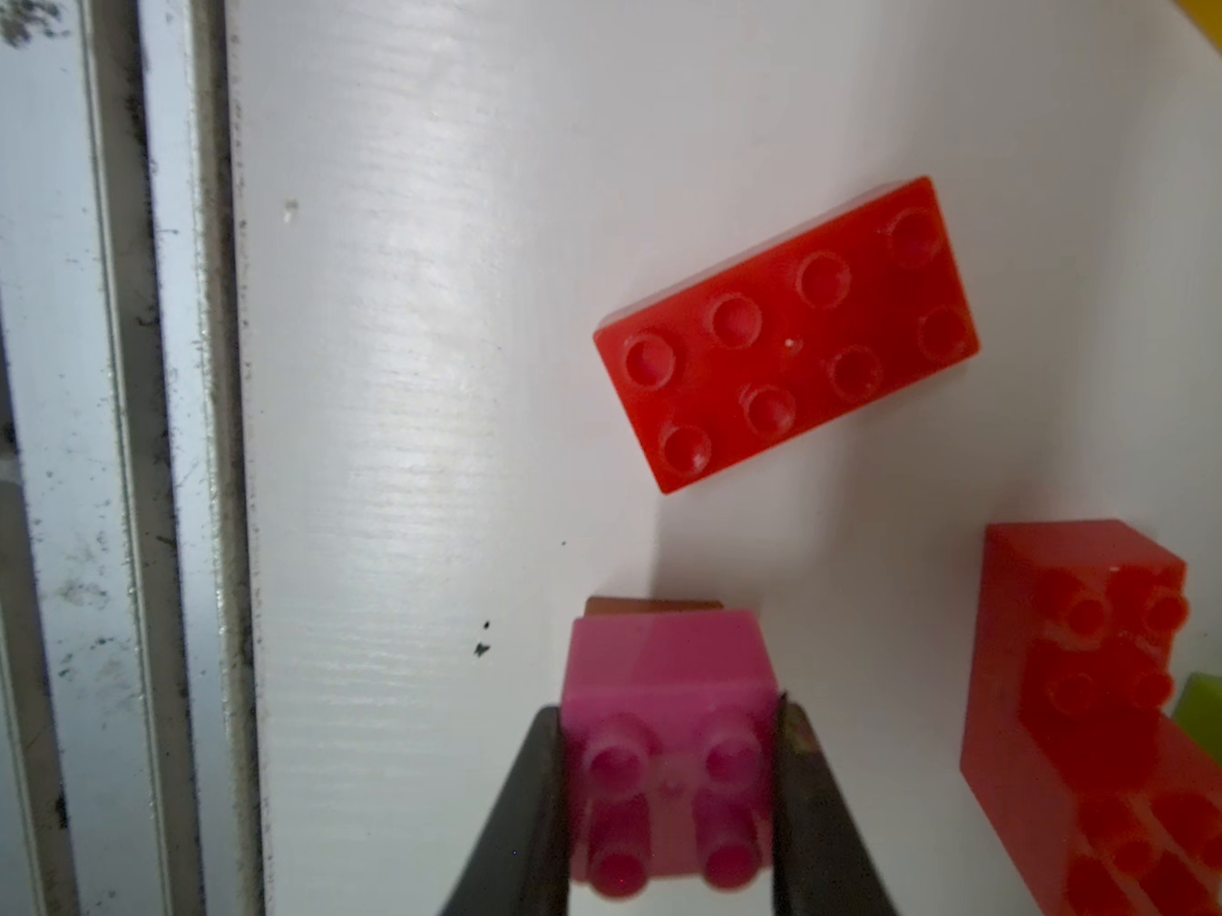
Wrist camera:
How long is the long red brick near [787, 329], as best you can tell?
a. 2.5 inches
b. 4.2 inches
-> a
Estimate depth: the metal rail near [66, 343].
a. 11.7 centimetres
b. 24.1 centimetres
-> a
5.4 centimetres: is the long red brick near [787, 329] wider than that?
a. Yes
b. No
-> b
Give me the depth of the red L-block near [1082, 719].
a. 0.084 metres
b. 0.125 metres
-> b
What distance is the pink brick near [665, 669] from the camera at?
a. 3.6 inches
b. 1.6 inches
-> a
